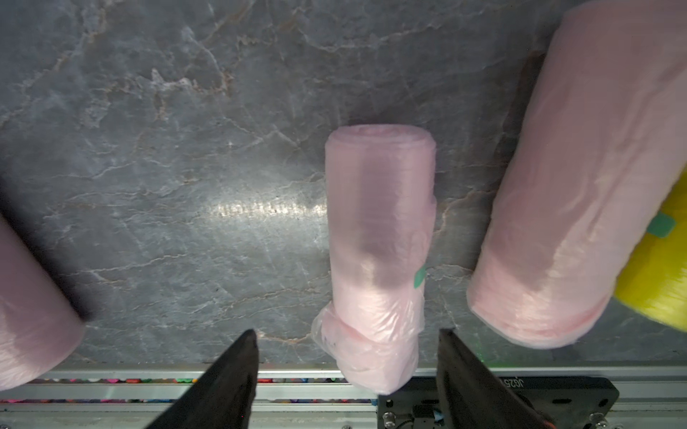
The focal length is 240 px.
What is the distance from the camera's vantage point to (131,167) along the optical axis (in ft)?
0.434

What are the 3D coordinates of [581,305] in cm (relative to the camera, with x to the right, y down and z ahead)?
(10.5, 4.0, 10.6)

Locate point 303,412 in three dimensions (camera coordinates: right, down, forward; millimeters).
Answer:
(-40, 181, 229)

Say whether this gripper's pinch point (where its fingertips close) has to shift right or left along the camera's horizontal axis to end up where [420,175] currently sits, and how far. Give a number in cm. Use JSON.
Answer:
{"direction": "right", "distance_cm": 2.8}

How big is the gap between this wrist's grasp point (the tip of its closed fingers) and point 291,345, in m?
0.113

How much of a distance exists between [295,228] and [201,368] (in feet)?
0.515

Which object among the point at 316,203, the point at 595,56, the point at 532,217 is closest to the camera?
the point at 595,56

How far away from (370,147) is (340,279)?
0.198ft

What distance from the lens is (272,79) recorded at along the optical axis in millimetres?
114

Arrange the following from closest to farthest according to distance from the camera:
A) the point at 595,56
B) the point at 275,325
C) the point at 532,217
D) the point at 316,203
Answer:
1. the point at 595,56
2. the point at 532,217
3. the point at 316,203
4. the point at 275,325

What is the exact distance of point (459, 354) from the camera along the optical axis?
78 millimetres

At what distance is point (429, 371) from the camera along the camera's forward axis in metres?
0.201

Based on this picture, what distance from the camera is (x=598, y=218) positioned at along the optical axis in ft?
0.295

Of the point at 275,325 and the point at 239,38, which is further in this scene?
the point at 275,325

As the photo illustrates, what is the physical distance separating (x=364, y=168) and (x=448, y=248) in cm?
9.1

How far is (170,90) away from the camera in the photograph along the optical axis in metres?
0.117

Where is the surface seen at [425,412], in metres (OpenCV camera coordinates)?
(0.072, 0.168, 0.213)

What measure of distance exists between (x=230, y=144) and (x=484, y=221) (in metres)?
0.148

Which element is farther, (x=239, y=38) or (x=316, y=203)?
(x=316, y=203)

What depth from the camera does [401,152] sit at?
8.6 centimetres

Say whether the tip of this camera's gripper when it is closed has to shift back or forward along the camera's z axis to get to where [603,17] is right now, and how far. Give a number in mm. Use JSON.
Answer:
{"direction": "back", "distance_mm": 17}

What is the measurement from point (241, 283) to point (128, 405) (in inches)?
7.81

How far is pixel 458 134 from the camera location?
12.3 cm

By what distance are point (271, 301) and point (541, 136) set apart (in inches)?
6.88

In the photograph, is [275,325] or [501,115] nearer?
[501,115]

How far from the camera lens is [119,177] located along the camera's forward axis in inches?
5.31

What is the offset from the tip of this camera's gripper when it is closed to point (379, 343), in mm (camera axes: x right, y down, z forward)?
(17, 13, 27)
